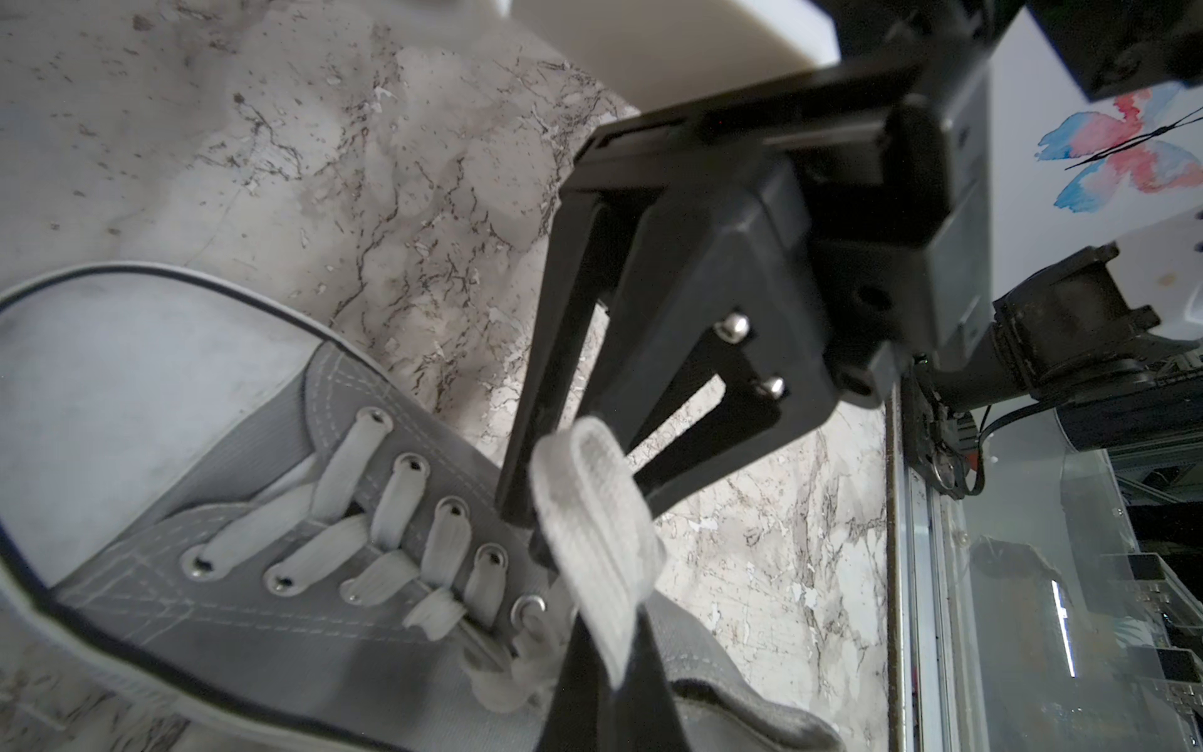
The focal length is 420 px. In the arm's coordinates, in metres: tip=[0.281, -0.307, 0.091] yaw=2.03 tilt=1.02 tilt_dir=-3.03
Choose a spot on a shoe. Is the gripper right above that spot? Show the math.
Shoe: pixel (260, 549)
Spot straight below the gripper: (503, 616)
Gap right in the picture ≈ -0.073 m
Gap up in the picture ≈ 0.014 m
Picture right, in the arm's axes = (cos(yaw), sin(yaw)) = (cos(2.03), sin(2.03)) = (-0.443, 0.896)
Picture up, in the arm's axes = (-sin(yaw), cos(yaw)) = (-0.896, -0.443)
Move = gap right × picture right + gap up × picture up = -0.073 × (-0.443, 0.896) + 0.014 × (-0.896, -0.443) = (0.020, -0.072) m
Goal = tip + move = (0.281, -0.307) + (0.020, -0.072) = (0.301, -0.379) m
Distance to move = √(0.020² + (-0.072)²) = 0.075 m
Lined up (within 0.02 m)? 0.075 ≥ 0.02, so no
